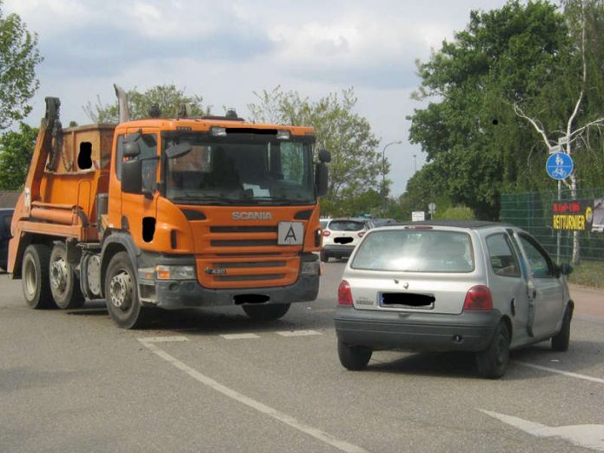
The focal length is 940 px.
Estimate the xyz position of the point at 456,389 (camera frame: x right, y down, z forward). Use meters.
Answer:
(1.43, 1.50, 8.74)

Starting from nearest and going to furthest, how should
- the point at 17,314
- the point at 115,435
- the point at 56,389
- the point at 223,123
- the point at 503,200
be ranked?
the point at 115,435 → the point at 56,389 → the point at 223,123 → the point at 17,314 → the point at 503,200

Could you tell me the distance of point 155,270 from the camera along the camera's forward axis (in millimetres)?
12452

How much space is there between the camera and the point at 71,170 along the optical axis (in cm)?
1537

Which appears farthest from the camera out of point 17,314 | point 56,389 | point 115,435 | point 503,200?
point 503,200

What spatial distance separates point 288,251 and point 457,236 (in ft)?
13.7

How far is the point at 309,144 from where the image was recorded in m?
13.6

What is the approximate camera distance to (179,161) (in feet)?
40.9

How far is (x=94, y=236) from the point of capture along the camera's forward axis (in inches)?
571

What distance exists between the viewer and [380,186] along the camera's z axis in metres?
73.6

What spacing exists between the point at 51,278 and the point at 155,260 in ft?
13.6

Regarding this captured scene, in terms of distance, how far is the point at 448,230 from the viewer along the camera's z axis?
31.3 ft

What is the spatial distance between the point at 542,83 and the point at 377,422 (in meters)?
38.7

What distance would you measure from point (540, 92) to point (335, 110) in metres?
30.1

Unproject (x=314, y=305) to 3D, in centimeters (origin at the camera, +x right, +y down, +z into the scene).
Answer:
(22, 141, 1689)

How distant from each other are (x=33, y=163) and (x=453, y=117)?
35.1 metres

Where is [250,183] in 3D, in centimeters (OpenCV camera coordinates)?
(-70, -60, 1294)

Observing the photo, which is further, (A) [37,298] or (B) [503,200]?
(B) [503,200]

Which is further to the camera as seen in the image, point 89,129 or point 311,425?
point 89,129

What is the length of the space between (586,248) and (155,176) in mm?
13099

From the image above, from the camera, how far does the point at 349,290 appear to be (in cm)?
958

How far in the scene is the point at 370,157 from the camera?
232 feet

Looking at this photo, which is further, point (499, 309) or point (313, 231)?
point (313, 231)
